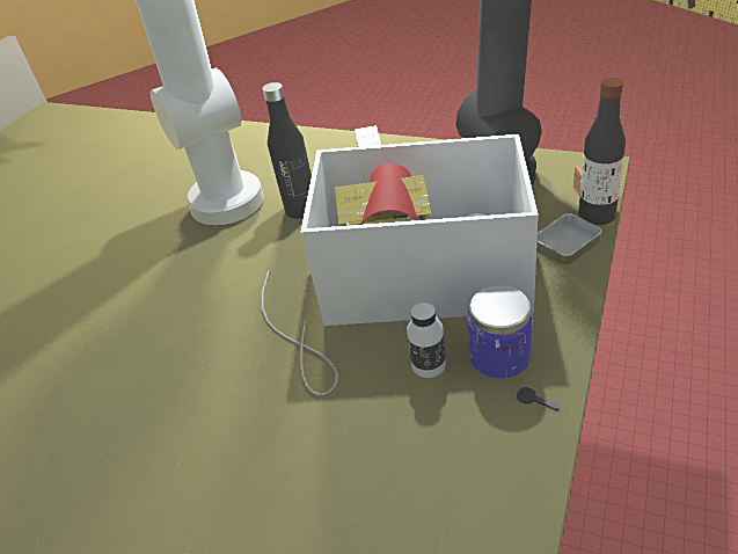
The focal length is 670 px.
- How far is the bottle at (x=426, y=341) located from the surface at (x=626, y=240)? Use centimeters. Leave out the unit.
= 155.3
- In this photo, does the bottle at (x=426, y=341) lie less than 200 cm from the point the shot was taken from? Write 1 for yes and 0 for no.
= 1
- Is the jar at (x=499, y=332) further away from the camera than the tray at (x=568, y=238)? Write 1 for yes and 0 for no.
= 0
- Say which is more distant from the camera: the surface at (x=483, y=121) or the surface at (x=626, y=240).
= surface at (x=626, y=240)
